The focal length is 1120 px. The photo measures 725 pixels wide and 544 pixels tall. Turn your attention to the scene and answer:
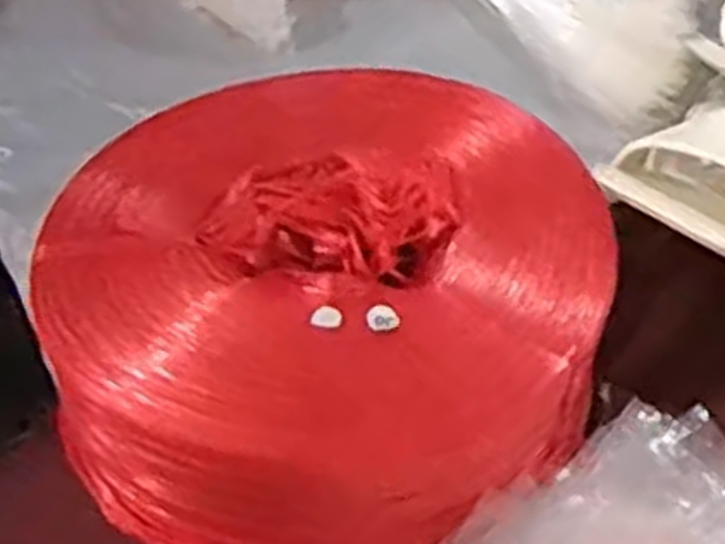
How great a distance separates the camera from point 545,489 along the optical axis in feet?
1.80

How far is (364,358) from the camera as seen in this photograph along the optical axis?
1.689ft

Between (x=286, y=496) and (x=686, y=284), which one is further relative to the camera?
(x=686, y=284)

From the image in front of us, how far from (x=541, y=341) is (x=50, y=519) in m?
0.28

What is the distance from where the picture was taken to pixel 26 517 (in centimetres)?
60.1

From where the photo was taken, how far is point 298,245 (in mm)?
558

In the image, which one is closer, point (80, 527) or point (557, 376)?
point (557, 376)

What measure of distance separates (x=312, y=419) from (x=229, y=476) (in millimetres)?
45

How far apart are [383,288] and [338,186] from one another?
0.07m

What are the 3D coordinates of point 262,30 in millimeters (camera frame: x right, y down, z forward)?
(-73, -179, 835)

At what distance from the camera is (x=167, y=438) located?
49.5 centimetres

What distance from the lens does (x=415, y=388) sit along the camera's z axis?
1.675 feet

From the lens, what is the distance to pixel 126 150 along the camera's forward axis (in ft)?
1.97

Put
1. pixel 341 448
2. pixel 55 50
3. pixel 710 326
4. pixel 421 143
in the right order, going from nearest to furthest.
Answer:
pixel 341 448
pixel 421 143
pixel 710 326
pixel 55 50

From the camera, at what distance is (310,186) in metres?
0.57

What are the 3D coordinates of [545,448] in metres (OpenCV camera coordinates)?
(0.090, 0.087, 0.551)

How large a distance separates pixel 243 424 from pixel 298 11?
1.440 ft

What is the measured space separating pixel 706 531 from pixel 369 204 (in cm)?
24.0

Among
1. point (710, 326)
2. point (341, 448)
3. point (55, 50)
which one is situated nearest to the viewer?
point (341, 448)

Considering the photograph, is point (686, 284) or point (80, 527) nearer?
point (80, 527)

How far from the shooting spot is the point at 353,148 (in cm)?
59.9

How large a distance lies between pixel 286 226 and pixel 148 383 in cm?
11.1

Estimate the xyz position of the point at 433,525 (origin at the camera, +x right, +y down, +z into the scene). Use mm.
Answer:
(34, 122, 537)
